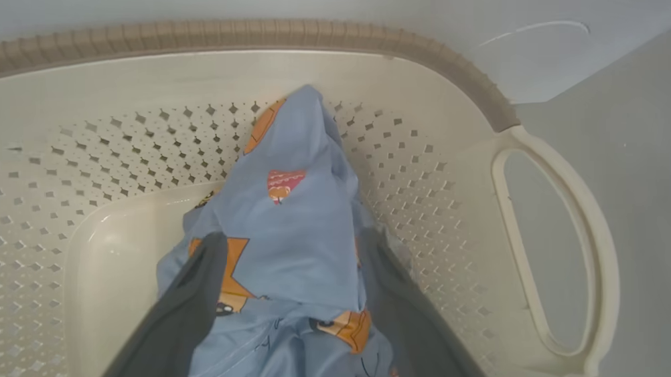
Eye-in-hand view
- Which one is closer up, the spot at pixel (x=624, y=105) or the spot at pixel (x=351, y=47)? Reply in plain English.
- The spot at pixel (x=351, y=47) is nearer.
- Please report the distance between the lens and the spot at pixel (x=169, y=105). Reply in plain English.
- About 14.9 cm.
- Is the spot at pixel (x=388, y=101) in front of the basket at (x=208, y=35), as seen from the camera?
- No
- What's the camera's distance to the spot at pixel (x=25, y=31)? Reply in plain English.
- The depth is 10.2 cm.
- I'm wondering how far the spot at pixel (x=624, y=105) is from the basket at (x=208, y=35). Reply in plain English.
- 45.5 cm
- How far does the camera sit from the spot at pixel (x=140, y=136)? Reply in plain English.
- It's about 16.1 cm away.
